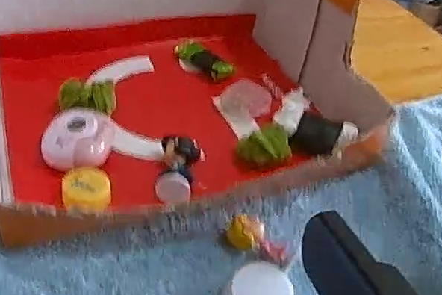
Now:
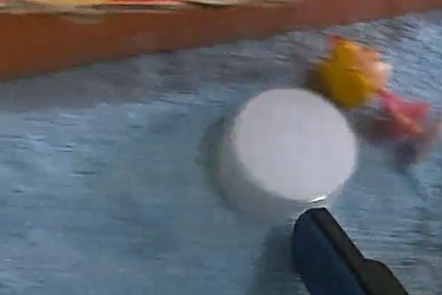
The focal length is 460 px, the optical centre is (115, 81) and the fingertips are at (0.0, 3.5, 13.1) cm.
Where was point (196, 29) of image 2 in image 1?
[158, 217]
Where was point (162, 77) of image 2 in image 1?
[142, 240]
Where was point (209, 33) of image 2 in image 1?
[166, 218]
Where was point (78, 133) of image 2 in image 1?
[99, 269]
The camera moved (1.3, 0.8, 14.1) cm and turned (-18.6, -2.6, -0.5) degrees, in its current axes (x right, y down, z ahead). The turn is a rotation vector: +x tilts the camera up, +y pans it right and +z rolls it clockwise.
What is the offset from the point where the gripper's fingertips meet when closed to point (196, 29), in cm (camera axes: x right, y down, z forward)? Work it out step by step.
Same point in image 1: (158, 217)
Lens distortion: too large to triangulate
Depth by eye ≈ 14.0 cm
Right of the camera = (x - centre x) × depth / focal length = (196 - 115) × 14.0 / 460 = 2.5 cm
Down from the camera = (y - centre y) × depth / focal length = (29 - 81) × 14.0 / 460 = -1.6 cm
Offset = (right, down, depth) - fingertips = (2.5, -1.6, 14.0) - (0.0, 3.5, 13.1) = (2.5, -5.1, 0.9) cm
Would closing now pinch that exact spot? no
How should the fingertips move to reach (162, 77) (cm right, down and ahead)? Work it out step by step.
Same point in image 1: (142, 240)
Lens distortion: small
With the camera's turn undone = (142, 240) rotated by (18.6, 2.6, 0.5) degrees = (160, 85)
Shift in y = 85 - 77 = 8 px, too small to triangulate
Depth by eye ≈ 14.9 cm
Right of the camera = (x - centre x) × depth / focal length = (162 - 115) × 14.9 / 460 = 1.5 cm
Down from the camera = (y - centre y) × depth / focal length = (77 - 81) × 14.9 / 460 = -0.1 cm
Offset = (right, down, depth) - fingertips = (1.5, -0.1, 14.9) - (0.0, 3.5, 13.1) = (1.5, -3.6, 1.8) cm
Would closing now pinch that exact spot? no
